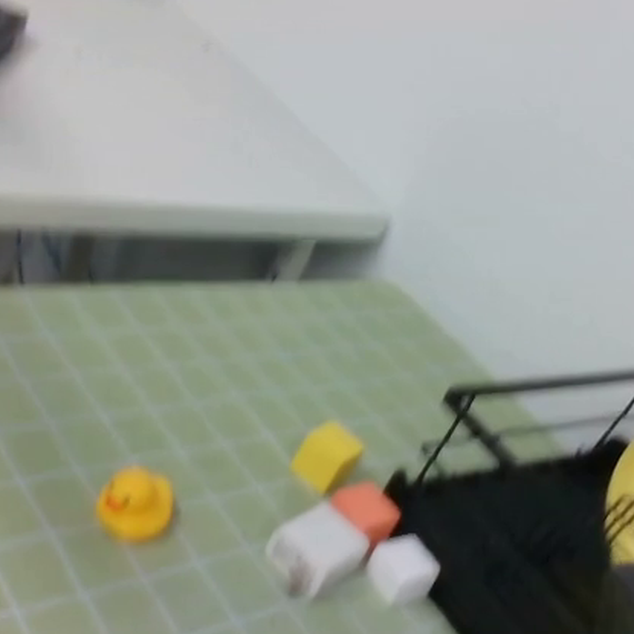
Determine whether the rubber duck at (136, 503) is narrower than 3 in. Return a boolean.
True
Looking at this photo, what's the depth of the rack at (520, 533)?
68.8 cm
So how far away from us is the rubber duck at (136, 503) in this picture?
56.1 cm
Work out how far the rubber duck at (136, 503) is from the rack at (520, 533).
29.3 cm
